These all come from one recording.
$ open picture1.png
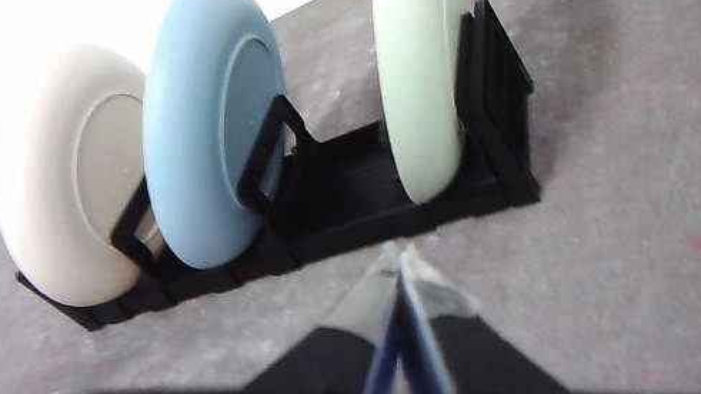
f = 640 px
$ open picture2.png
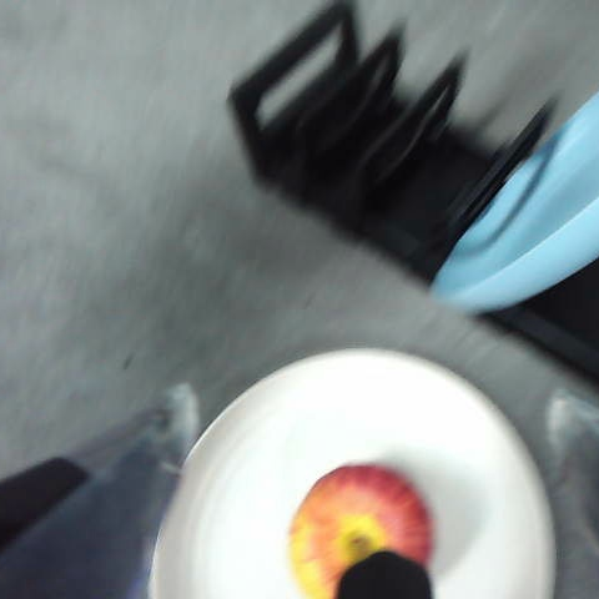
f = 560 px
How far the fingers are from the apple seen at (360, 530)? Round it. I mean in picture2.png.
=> 14 centimetres
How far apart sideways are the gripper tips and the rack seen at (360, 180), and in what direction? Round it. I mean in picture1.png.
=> Left: 3 centimetres
